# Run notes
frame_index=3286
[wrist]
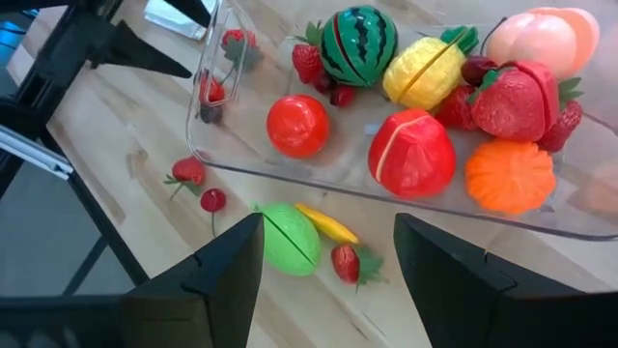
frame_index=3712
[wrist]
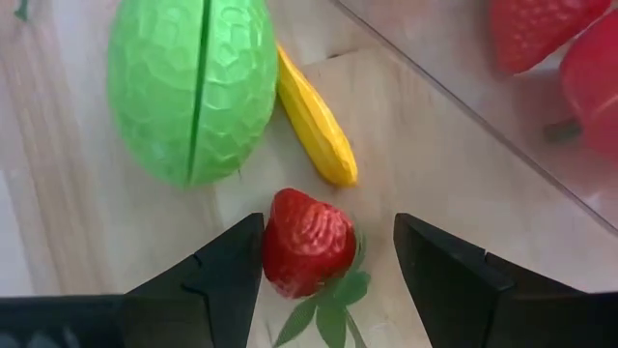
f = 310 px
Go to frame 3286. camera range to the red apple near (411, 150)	8.1 inches
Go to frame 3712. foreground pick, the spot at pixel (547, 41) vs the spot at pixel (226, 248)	The spot at pixel (226, 248)
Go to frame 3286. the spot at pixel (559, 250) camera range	8.4 inches
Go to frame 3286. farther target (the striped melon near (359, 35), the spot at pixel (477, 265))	The striped melon near (359, 35)
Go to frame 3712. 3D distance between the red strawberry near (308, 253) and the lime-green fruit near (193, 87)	2.2 inches
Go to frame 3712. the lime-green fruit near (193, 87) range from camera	3.0 inches
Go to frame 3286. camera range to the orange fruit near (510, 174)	7.8 inches
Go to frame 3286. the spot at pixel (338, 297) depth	10.5 inches
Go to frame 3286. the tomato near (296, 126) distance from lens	10.2 inches
